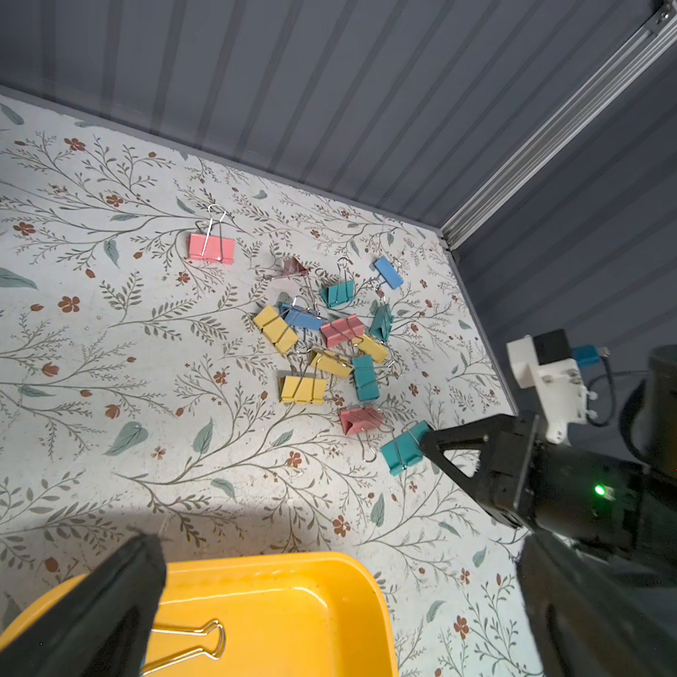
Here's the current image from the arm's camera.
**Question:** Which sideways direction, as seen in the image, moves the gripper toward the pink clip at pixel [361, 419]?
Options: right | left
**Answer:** right

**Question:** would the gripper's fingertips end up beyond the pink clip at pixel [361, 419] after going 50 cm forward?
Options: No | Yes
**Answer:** Yes

